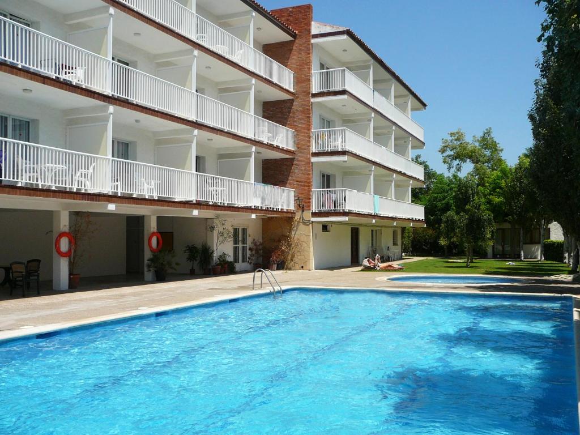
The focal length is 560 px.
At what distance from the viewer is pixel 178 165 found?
70.4ft

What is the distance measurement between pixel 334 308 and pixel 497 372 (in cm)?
674

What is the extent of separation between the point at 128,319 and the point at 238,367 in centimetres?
343

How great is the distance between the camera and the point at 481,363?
371 inches

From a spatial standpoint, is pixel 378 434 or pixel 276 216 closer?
pixel 378 434

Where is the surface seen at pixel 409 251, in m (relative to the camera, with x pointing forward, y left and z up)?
(50.53, -10.83, -3.05)

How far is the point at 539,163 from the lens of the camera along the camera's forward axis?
2039 centimetres

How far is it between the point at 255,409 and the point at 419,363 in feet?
11.5

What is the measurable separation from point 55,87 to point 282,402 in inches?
451

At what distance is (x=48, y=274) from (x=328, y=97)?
52.5ft

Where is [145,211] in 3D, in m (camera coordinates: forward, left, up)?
(20.77, 5.38, 0.22)

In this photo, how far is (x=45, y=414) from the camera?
275 inches

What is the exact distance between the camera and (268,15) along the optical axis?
26391 millimetres

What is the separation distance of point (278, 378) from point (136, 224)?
65.1 ft

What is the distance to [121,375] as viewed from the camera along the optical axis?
852 centimetres

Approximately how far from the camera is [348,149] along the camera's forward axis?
2888cm

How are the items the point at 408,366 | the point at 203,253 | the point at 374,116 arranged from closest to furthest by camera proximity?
1. the point at 408,366
2. the point at 203,253
3. the point at 374,116

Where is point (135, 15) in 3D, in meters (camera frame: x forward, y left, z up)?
(18.08, 5.01, 6.55)

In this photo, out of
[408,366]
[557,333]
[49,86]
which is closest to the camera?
[408,366]

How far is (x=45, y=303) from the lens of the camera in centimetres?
1394

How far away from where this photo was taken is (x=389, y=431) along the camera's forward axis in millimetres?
6488

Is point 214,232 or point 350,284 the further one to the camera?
point 214,232

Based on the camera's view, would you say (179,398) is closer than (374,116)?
Yes
